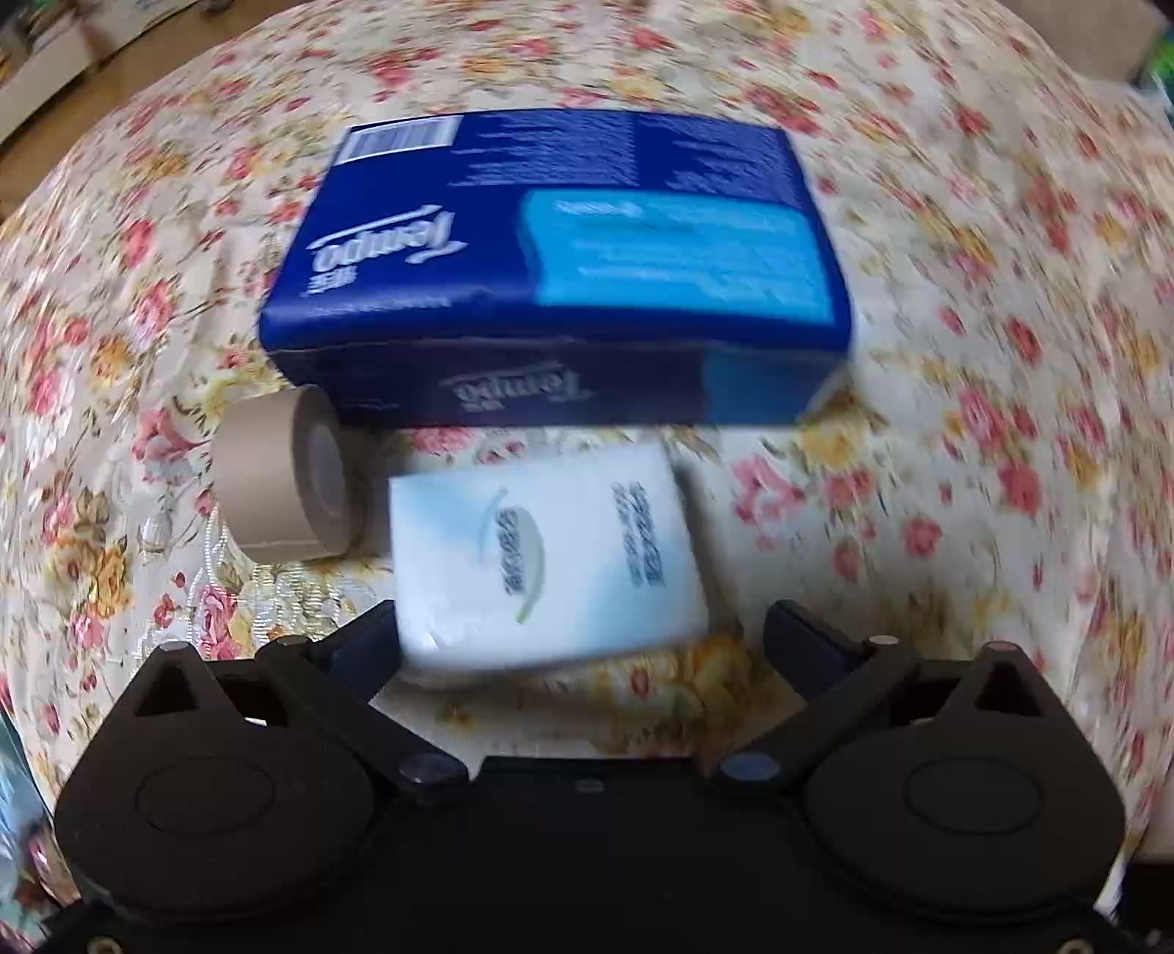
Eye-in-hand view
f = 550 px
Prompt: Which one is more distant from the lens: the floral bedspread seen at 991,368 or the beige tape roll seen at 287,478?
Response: The floral bedspread.

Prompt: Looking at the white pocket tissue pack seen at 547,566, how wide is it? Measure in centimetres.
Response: 4.9 cm.

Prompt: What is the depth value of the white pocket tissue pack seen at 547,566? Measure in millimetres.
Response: 121 mm.

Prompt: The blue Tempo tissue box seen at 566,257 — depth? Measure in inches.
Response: 4.7 in.

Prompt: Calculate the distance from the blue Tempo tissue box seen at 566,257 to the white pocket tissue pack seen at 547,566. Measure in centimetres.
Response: 7.1 cm.

